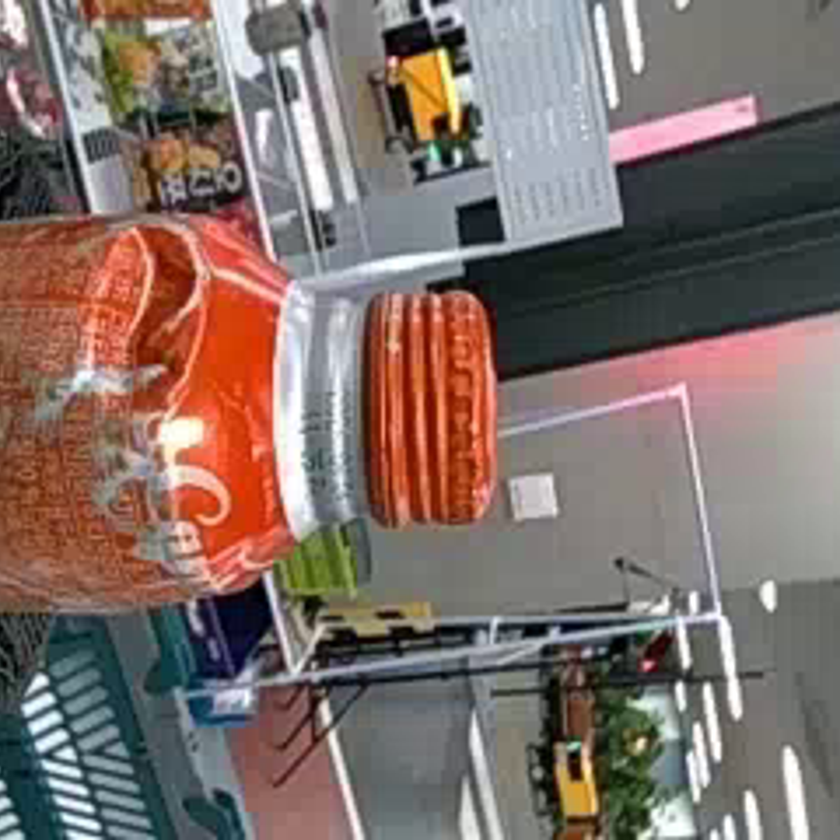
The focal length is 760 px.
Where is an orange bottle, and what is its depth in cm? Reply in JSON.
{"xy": [50, 414], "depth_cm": 11.7}
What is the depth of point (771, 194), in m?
1.203
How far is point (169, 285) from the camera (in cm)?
12.3
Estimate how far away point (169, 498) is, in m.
0.118
